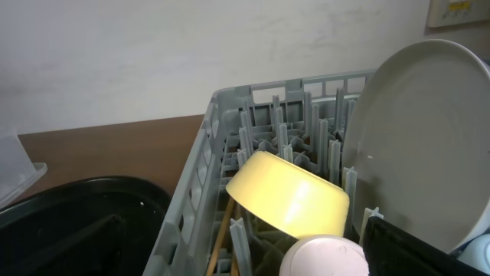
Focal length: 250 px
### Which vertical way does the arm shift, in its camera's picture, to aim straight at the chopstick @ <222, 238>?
Down.

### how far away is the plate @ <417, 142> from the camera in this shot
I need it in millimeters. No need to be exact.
224 millimetres.

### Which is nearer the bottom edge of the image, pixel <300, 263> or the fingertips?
Pixel <300, 263>.

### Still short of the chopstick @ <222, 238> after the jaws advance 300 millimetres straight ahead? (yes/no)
No.

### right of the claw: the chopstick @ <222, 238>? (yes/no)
No.

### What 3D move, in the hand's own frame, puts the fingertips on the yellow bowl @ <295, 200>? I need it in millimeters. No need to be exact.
Right: 40 millimetres, down: 52 millimetres, forward: 81 millimetres.

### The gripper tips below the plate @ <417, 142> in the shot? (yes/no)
Yes.

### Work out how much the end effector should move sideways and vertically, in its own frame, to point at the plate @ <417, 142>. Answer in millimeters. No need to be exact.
Right: 159 millimetres, down: 27 millimetres.

